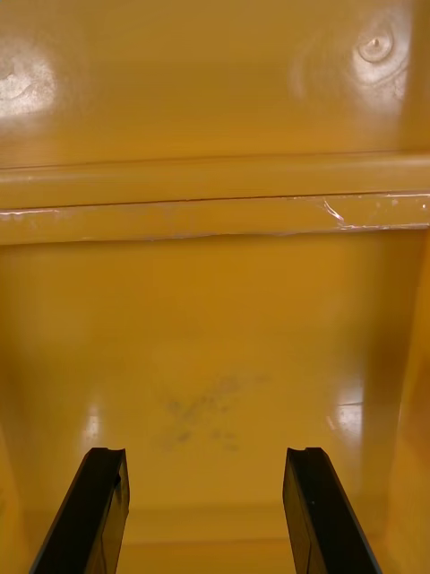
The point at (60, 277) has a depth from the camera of 22.9 centimetres.
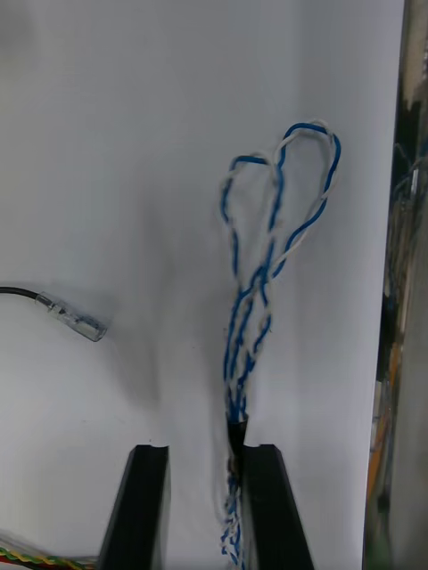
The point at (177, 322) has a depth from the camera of 10.8 centimetres.
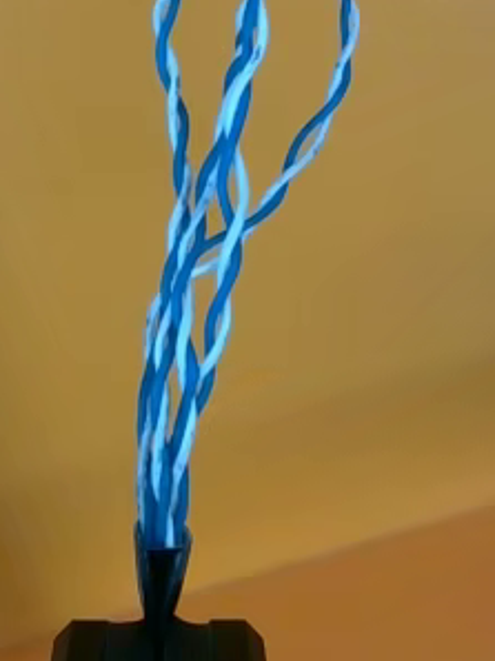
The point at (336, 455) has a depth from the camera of 26.6 centimetres.
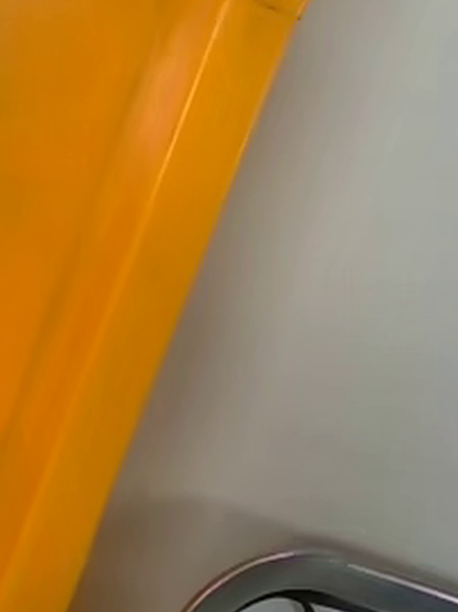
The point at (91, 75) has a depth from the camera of 24.3 centimetres.
